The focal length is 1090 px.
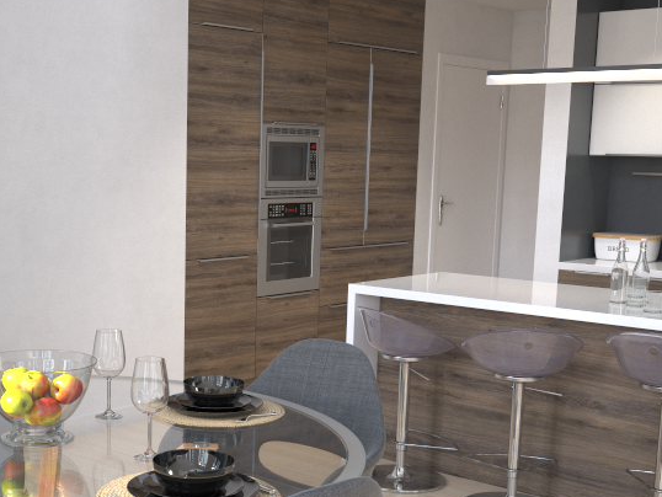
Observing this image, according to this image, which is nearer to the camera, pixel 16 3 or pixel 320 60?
pixel 16 3

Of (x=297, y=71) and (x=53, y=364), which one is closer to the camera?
(x=53, y=364)

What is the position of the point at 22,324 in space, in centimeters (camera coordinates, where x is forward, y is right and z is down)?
(503, -145, 35)

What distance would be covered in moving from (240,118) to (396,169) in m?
1.59

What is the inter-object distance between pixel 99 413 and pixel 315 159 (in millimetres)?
4176

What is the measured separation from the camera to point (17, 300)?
5.00m

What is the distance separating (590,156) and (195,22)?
95.5 inches

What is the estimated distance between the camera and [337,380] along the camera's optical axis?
3.15 metres

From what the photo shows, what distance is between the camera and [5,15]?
4.86 meters

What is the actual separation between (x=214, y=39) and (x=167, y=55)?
0.37m

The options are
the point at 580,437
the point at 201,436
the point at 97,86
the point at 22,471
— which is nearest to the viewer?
the point at 22,471

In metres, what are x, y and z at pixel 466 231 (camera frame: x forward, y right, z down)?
(8.22, 0.99, -0.11)

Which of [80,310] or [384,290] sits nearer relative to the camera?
[384,290]

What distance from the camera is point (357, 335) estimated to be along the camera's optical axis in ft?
16.6

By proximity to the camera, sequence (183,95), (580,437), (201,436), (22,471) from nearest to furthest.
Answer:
1. (22,471)
2. (201,436)
3. (580,437)
4. (183,95)

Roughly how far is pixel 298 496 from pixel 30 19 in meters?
3.77

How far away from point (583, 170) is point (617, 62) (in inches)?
24.4

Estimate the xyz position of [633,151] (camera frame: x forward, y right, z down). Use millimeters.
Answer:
(6400, 1677, -530)

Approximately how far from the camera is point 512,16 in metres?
8.47

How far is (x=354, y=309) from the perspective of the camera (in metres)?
5.03

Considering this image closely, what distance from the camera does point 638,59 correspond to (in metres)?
6.37

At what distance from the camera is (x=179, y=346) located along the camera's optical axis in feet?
19.3

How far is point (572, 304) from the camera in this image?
456 cm
